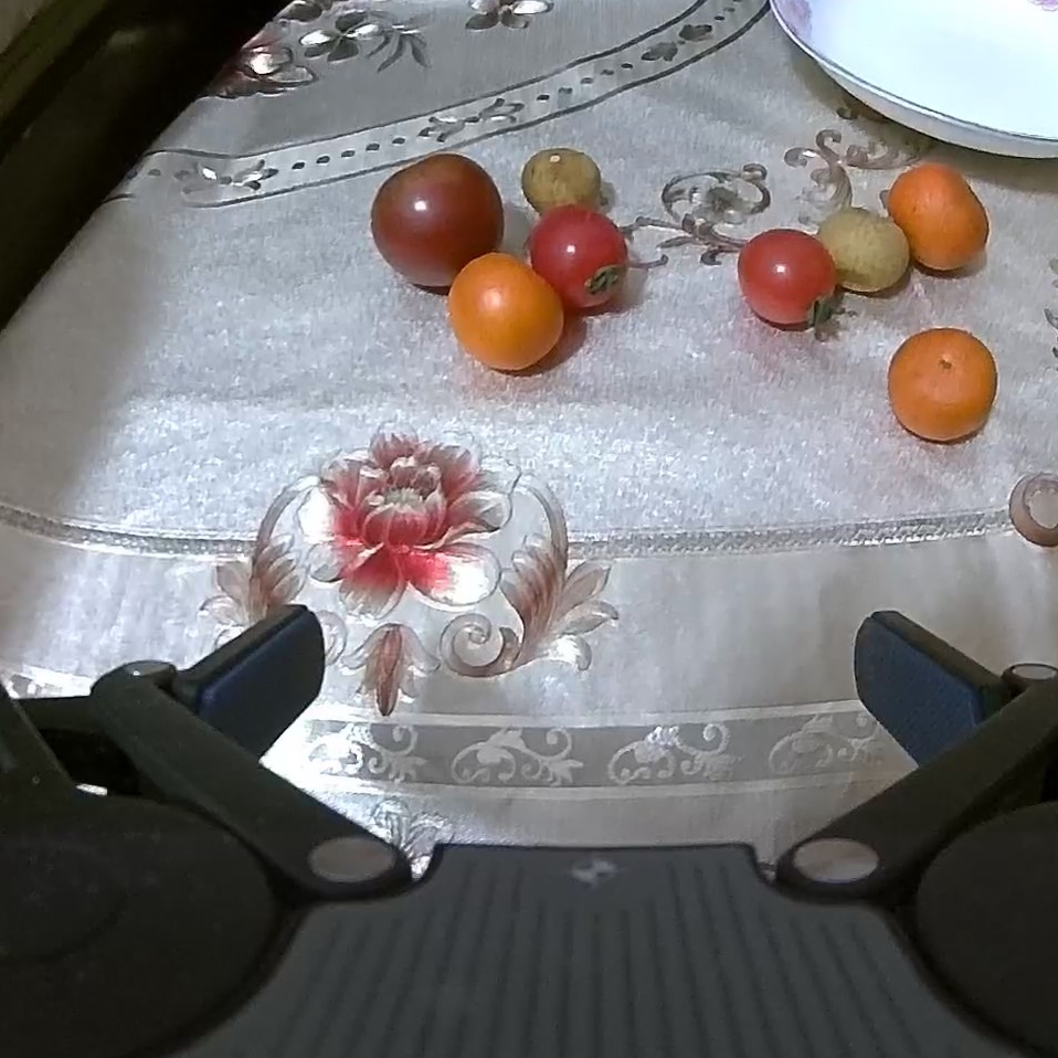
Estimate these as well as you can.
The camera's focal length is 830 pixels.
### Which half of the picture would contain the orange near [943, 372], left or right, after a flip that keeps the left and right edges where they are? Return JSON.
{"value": "right"}

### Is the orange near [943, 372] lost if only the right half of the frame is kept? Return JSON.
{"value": "no"}

